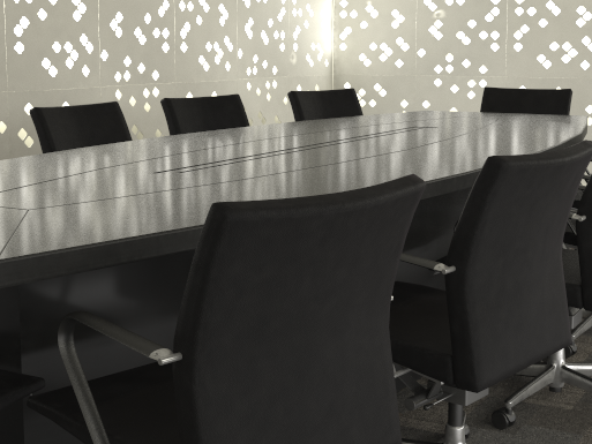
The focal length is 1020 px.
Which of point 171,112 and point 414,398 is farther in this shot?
point 171,112

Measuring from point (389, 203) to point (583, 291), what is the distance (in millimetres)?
1178

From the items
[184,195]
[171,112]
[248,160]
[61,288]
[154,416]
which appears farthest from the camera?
[171,112]

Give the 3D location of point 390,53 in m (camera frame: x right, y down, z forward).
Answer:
(0.63, -1.12, 6.77)

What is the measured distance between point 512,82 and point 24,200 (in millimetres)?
4722

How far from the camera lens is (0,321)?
186 centimetres

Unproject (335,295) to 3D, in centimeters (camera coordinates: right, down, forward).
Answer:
(6, 11, 148)

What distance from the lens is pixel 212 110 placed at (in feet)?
13.2

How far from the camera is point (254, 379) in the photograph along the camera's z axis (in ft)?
4.66

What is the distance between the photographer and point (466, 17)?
6.32 metres

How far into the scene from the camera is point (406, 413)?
269 cm

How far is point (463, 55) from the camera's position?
6.39m

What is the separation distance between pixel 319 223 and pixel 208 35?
429 cm

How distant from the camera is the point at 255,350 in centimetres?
141

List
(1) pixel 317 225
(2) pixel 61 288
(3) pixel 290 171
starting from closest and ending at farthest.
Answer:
1. (1) pixel 317 225
2. (2) pixel 61 288
3. (3) pixel 290 171

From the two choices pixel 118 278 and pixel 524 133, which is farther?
pixel 524 133

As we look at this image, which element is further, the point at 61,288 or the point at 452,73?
the point at 452,73

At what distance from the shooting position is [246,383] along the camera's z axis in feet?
4.64

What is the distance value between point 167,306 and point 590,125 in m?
4.66

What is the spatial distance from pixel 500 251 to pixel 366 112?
4.88 m

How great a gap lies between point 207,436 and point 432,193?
105 cm

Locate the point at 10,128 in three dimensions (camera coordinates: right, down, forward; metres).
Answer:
(-1.21, -0.40, 4.32)

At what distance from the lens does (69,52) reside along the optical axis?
4.57 metres
